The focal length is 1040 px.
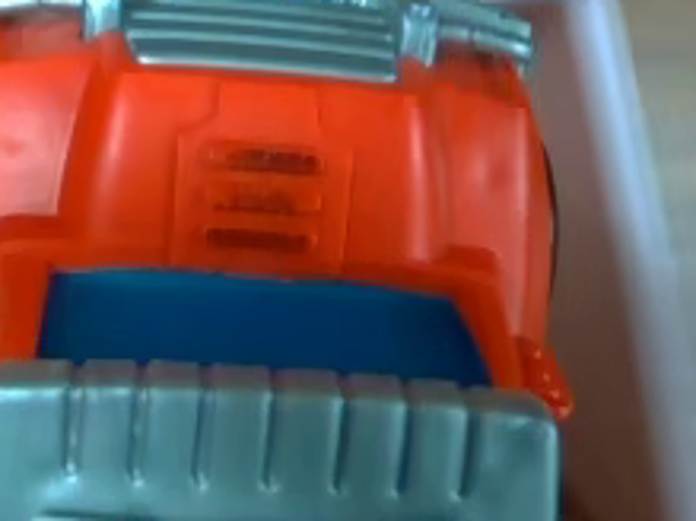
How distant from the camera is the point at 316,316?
73 millimetres

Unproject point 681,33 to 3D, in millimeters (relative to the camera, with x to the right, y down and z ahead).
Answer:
(124, -86, 398)

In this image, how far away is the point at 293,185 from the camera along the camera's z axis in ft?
0.263

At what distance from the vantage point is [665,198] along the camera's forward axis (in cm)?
39.5

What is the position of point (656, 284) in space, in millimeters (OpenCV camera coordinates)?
(110, 8, 393)

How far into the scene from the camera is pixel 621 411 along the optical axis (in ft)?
1.269

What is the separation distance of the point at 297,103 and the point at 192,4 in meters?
0.012

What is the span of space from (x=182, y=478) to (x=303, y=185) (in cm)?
2.6

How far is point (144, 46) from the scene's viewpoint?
0.081m

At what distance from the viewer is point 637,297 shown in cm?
39.0

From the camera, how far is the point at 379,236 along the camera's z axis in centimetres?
8.1

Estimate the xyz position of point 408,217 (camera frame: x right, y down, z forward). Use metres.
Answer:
(0.004, -0.003, 0.081)

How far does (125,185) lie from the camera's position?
7.9 cm

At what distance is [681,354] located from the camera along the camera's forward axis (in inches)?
15.59

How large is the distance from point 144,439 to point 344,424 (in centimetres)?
1.3
